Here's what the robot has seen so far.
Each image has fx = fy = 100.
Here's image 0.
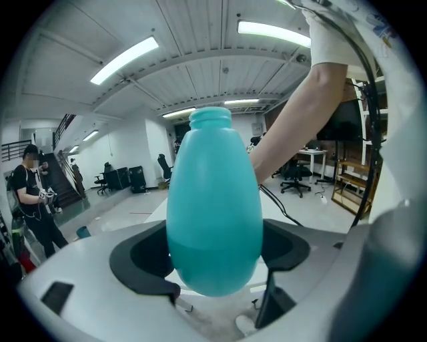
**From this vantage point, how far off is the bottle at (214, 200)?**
approximately 0.05m

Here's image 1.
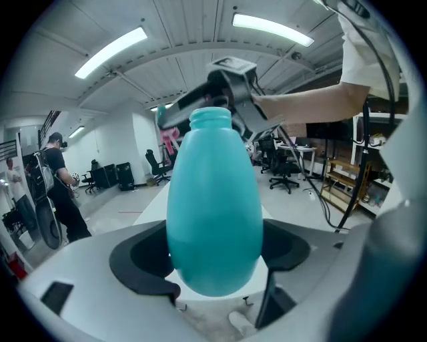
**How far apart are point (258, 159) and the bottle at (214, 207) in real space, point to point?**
approximately 3.75m

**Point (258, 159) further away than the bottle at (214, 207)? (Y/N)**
Y

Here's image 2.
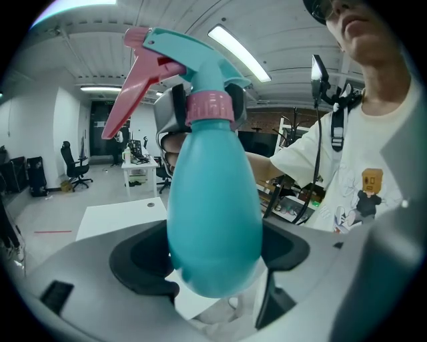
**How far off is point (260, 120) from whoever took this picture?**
approximately 2.85m

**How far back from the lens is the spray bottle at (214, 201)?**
approximately 0.05m

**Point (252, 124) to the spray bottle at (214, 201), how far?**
approximately 3.65m

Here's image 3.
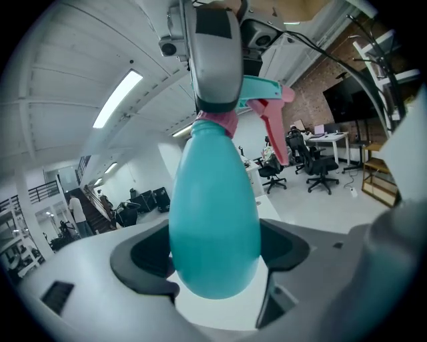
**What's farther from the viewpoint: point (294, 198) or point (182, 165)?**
point (294, 198)

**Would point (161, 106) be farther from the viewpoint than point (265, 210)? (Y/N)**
Y

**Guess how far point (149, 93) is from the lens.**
approximately 1.71m

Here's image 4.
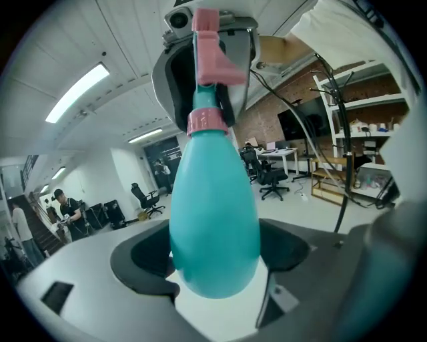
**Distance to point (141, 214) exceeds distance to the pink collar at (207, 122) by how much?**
approximately 2.71m

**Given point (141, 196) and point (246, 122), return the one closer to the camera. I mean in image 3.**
point (141, 196)

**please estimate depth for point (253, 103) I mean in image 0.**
approximately 4.02m

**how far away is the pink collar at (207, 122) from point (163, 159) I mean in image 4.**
approximately 5.74m

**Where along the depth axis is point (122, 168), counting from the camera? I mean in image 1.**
approximately 2.77m

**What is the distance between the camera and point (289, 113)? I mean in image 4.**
approximately 1.99m

